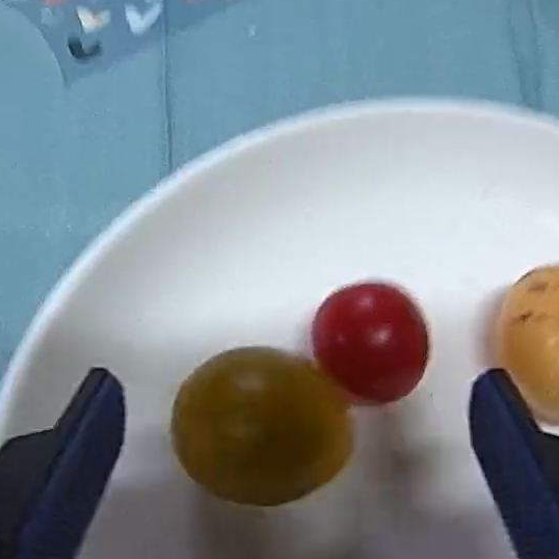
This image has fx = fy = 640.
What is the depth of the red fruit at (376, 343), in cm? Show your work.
Physical size ≈ 3.3 cm
Edges: (328, 295), (418, 385)
Size in the image = sqrt((418 - 328)^2 + (385 - 295)^2) = 127 px
Depth = focal length * physical size / size in the image = 640 * 3.3 / 127 = 16.6 cm
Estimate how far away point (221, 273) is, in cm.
17.1
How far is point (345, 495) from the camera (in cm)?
15.5
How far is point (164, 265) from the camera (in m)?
0.162
